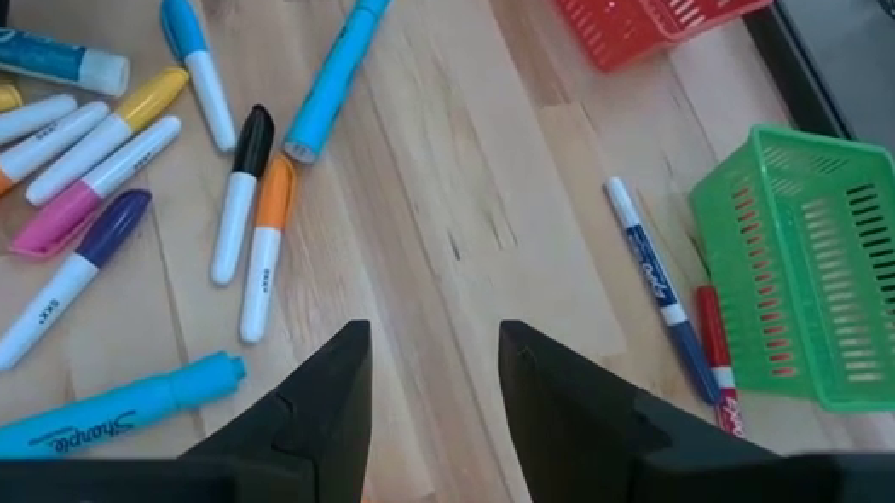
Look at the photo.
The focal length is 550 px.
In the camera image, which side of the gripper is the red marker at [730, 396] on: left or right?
right
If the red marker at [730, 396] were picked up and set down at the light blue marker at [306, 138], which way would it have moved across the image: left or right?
left
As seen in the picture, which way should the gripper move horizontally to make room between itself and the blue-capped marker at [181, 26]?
right
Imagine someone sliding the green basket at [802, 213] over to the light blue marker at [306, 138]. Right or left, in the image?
left
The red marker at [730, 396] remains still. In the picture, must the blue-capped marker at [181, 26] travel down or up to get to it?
down
